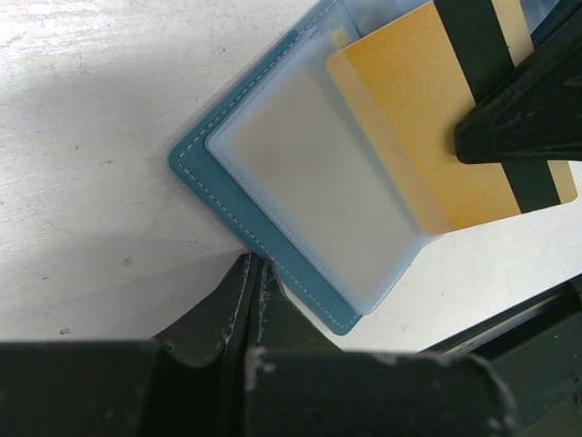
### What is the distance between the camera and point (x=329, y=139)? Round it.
6 inches

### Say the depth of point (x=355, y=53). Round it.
5 inches

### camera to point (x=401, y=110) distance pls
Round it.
6 inches

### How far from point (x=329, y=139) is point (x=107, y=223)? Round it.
3 inches

